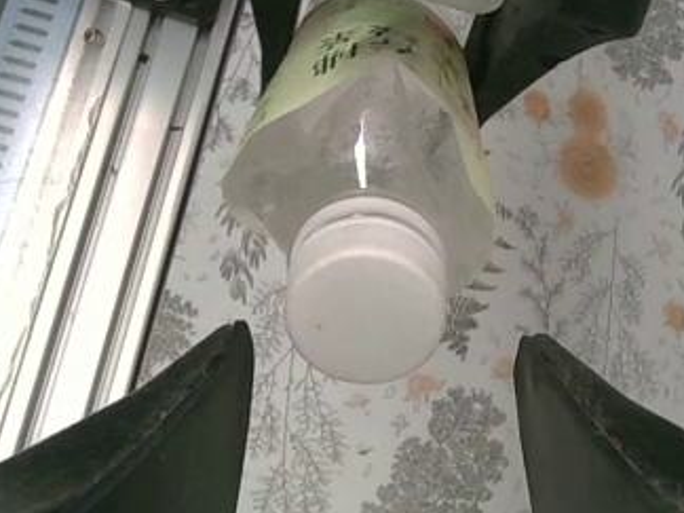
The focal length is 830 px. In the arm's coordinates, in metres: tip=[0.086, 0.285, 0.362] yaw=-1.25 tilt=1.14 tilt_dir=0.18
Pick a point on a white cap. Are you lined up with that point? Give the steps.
White cap: at (368, 294)
Spot straight below the gripper: (379, 351)
Error right in the picture ≈ -0.004 m
Error up in the picture ≈ 0.010 m
Picture right, in the arm's axes = (cos(yaw), sin(yaw)) = (cos(-1.25), sin(-1.25)) = (0.315, -0.949)
Picture up, in the arm's axes = (-sin(yaw), cos(yaw)) = (0.949, 0.315)
Move = error right · picture right + error up · picture up = -0.004 · (0.315, -0.949) + 0.010 · (0.949, 0.315) = (0.008, 0.007) m
New position = tip + move = (0.086, 0.285) + (0.008, 0.007) = (0.094, 0.292) m
Distance to move = √(0.008² + 0.007²) = 0.011 m
Lined up (within 0.02 m)? 0.011 < 0.02, so yes
